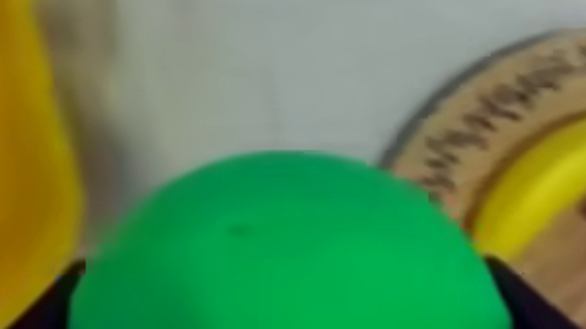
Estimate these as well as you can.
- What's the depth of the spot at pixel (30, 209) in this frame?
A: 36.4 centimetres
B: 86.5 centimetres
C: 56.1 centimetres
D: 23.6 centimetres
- A
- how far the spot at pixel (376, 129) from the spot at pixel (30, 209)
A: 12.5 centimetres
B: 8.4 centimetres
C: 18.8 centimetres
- C
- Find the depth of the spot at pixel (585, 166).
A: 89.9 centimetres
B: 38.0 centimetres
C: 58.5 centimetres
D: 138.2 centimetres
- B
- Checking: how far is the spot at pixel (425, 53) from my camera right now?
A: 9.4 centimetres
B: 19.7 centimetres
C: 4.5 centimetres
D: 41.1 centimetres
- D
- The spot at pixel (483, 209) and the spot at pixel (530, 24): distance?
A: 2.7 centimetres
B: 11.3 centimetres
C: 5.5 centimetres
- B
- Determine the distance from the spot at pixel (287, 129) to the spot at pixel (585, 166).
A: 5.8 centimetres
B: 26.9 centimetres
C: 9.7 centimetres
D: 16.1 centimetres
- D
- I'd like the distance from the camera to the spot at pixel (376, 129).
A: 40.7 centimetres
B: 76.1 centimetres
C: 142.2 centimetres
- A
